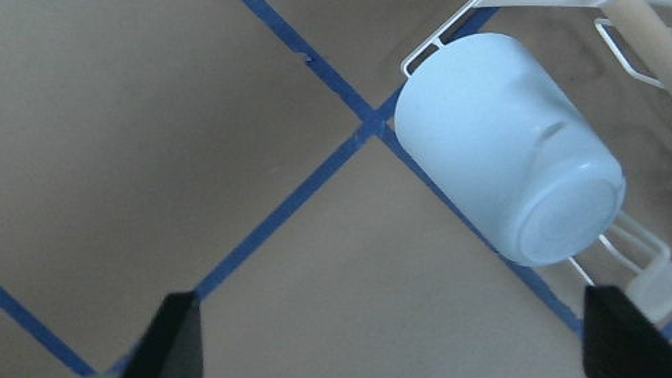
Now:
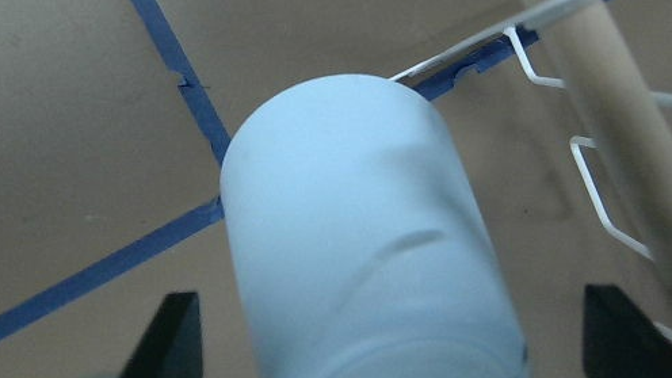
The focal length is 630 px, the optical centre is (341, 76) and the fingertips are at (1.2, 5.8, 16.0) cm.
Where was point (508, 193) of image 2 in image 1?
[558, 68]
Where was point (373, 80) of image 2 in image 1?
[482, 40]
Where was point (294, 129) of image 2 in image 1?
[449, 85]
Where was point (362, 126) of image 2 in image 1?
[491, 72]
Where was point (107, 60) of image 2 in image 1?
[248, 58]
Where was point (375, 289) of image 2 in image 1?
[541, 162]
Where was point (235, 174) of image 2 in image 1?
[411, 121]
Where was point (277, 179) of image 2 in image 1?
[451, 119]
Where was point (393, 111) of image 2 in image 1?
[503, 55]
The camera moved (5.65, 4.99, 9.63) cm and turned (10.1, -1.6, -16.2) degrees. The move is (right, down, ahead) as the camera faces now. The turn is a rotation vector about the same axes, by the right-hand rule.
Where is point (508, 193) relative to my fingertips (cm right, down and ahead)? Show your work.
Same point in image 1: (558, 68)
Lens distortion: small
Without the rotation = (558, 68) rotated by (-10.1, 1.6, 16.2) degrees = (560, 245)
Parallax in x = 560 − 508 = 52 px
Pixels from centre = 560 − 341 = 219 px
Depth = (focal length × move right − pixels from centre × move ahead) / parallax = (630 × 5.65 − 219 × 9.63) / 52 = (3559.5 − 2108.97) / 52 = 1450.53 / 52 = 27.9 cm
Right of the camera = (x − centre x) × depth / focal length = (508 − 341) × 27.9 / 630 = 7.4 cm
Down from the camera = (y − centre y) × depth / focal length = (193 − 76) × 27.9 / 630 = 5.2 cm
Offset = (right, down, depth) − fingertips = (7.4, 5.2, 27.9) − (1.2, 5.8, 16.0) = (6.2, -0.6, 11.9) cm
If I closed now, would that point be between the fingertips? no
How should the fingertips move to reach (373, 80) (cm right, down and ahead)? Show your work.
Same point in image 1: (482, 40)
Lens distortion: small
Without the rotation = (482, 40) rotated by (-10.1, 1.6, 16.2) degrees = (491, 194)
Parallax in x = 491 − 373 = 118 px
Pixels from centre = 491 − 341 = 150 px
Depth = (focal length × move right − pixels from centre × move ahead) / parallax = (630 × 5.65 − 150 × 9.63) / 118 = (3559.5 − 1444.5) / 118 = 2115 / 118 = 17.9 cm
Right of the camera = (x − centre x) × depth / focal length = (373 − 341) × 17.9 / 630 = 0.9 cm
Down from the camera = (y − centre y) × depth / focal length = (80 − 76) × 17.9 / 630 = 0.1 cm
Offset = (right, down, depth) − fingertips = (0.9, 0.1, 17.9) − (1.2, 5.8, 16.0) = (-0.3, -5.7, 1.9) cm
If I closed now, would that point be between the fingertips? no
